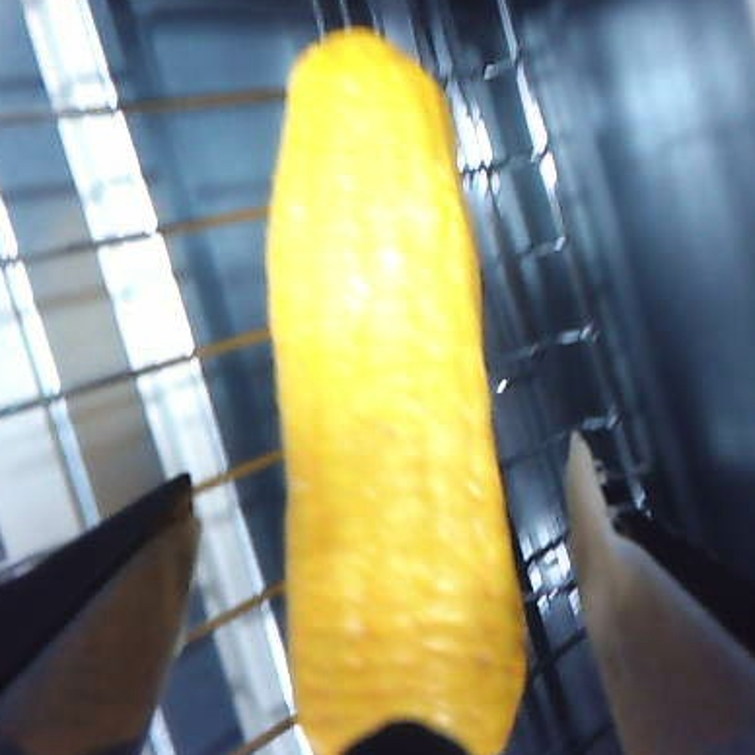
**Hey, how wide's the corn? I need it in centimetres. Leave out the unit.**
3.3

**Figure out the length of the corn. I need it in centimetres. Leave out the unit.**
10.8

